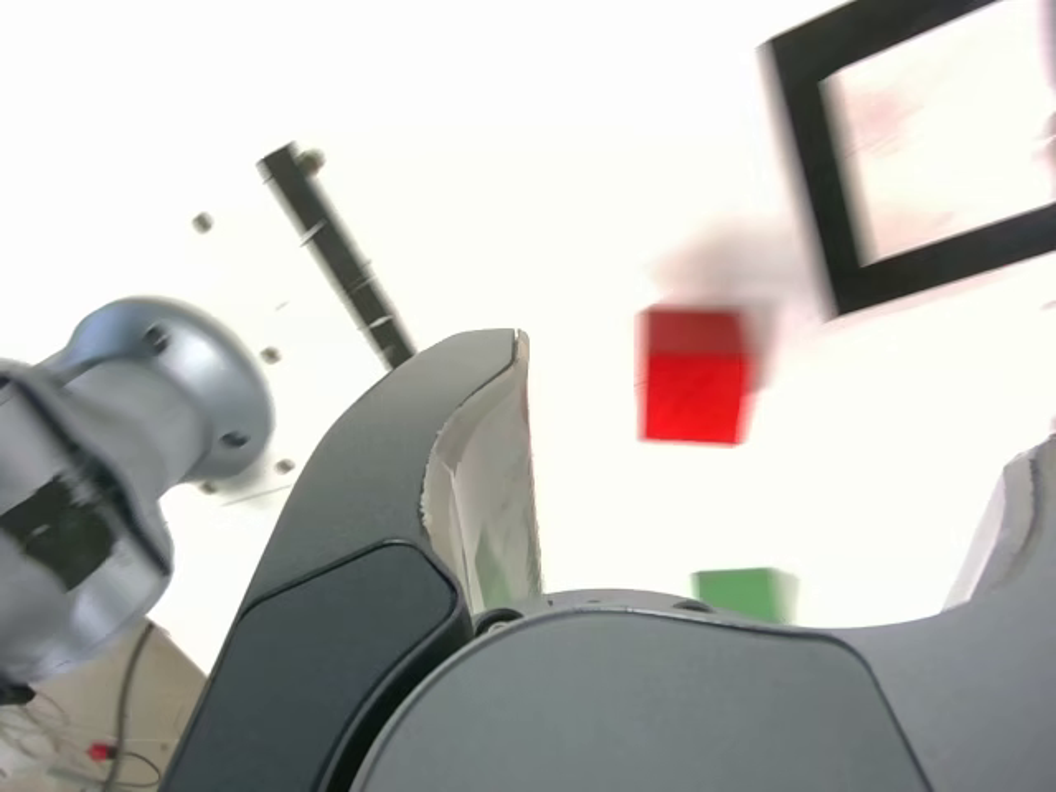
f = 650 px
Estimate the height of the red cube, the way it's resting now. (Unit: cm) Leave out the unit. 4.0
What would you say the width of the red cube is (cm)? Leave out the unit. 3.7
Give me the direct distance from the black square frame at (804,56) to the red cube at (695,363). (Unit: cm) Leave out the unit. 10.7
